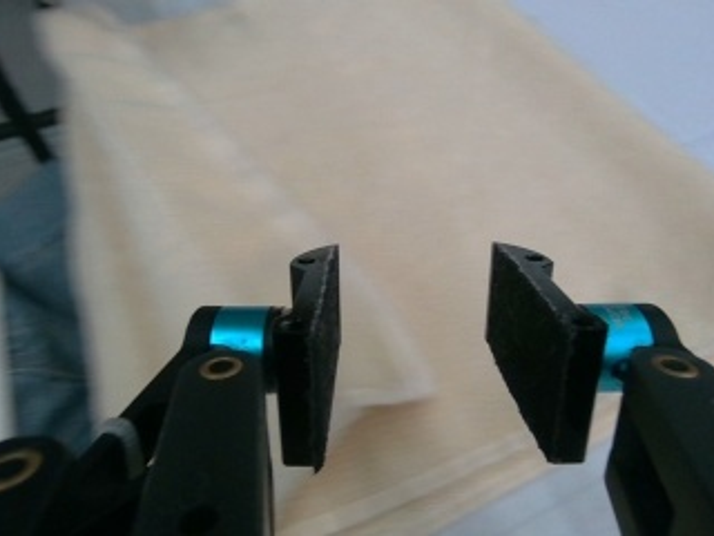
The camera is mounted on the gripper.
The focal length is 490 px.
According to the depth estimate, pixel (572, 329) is 71 mm from the camera.
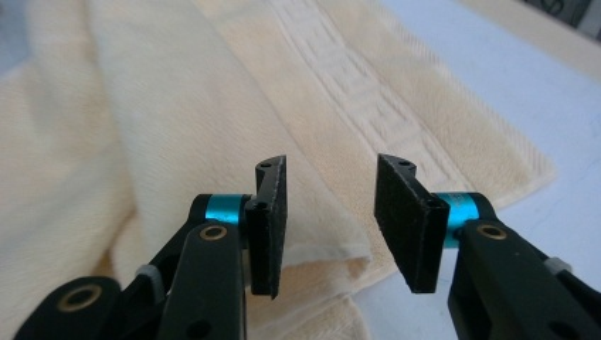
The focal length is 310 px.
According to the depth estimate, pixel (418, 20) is 267 mm from the camera.
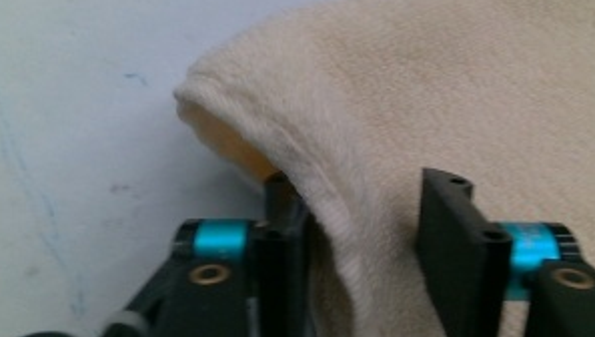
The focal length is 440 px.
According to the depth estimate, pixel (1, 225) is 105 mm from the camera.
